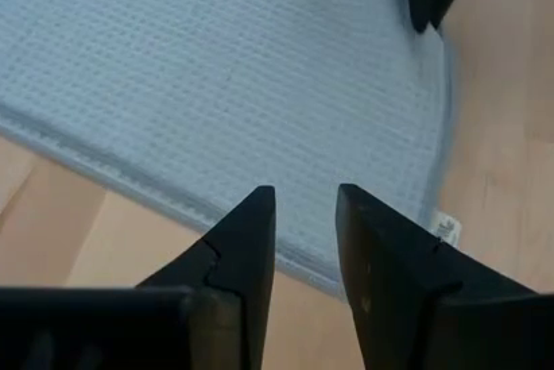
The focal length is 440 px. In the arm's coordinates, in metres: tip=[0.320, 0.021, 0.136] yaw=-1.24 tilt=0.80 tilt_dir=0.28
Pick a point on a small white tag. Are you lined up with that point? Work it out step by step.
Small white tag: pixel (448, 226)
Where the gripper would land if lowered straight down: (274, 278)
Gap right in the picture: about 0.099 m
Gap up in the picture: about 0.029 m
Picture right, in the arm's axes = (cos(yaw), sin(yaw)) = (cos(-1.24), sin(-1.24)) = (0.325, -0.946)
Picture up, in the arm's axes = (-sin(yaw), cos(yaw)) = (0.946, 0.325)
Move = gap right * picture right + gap up * picture up = 0.099 * (0.325, -0.946) + 0.029 * (0.946, 0.325) = (0.060, -0.084) m
Target = tip + move = (0.320, 0.021) + (0.060, -0.084) = (0.380, -0.063) m
Distance to move = sqrt(0.060^2 + (-0.084)^2) = 0.103 m
Lined up (within 0.02 m)? 0.103 >= 0.02, so no
